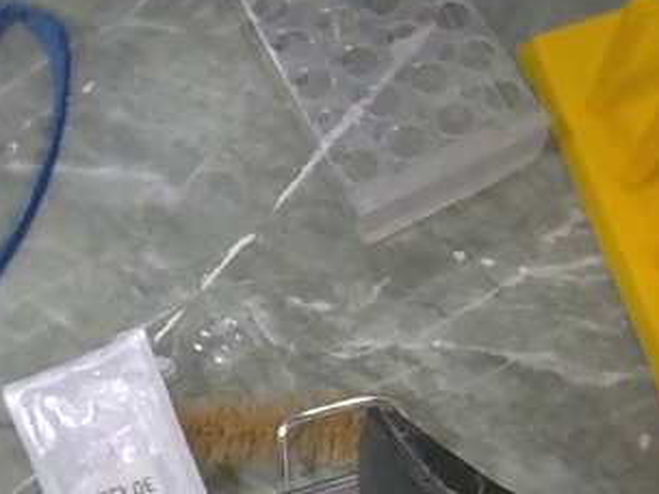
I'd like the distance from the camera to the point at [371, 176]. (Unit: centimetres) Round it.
around 37 centimetres
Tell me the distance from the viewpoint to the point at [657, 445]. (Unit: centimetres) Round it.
around 34 centimetres
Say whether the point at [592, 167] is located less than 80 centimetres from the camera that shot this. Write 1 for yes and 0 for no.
1
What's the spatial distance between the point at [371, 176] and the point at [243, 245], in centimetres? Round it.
around 6 centimetres
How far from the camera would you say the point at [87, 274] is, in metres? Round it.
around 0.38 metres
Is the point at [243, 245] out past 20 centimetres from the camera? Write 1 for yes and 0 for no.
1
